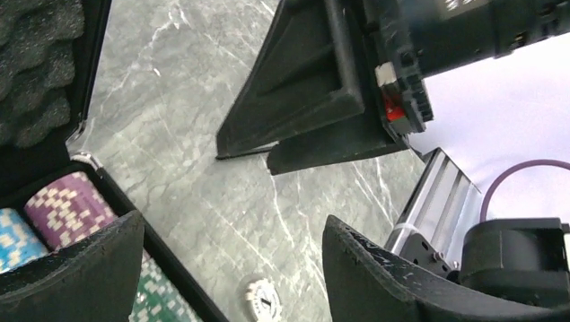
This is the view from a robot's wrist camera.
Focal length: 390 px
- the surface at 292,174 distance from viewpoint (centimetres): 39
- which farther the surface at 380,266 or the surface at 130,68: surface at 130,68
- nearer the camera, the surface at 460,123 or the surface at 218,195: surface at 218,195
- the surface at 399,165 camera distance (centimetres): 51
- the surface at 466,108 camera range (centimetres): 55
